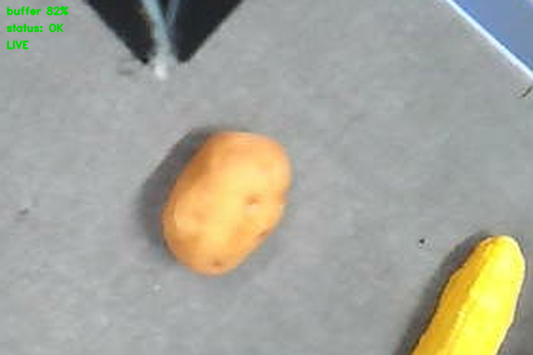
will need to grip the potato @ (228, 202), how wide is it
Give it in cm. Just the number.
6
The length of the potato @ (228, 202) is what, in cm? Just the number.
9
